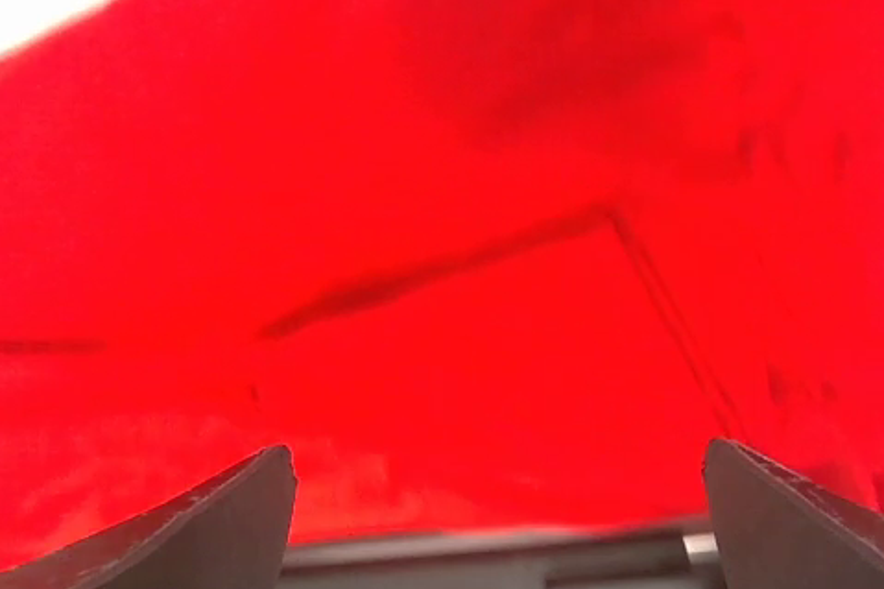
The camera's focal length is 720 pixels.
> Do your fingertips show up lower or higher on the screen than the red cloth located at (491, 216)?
Lower.
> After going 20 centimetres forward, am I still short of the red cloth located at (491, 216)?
No.
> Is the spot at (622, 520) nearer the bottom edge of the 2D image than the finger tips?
Yes.
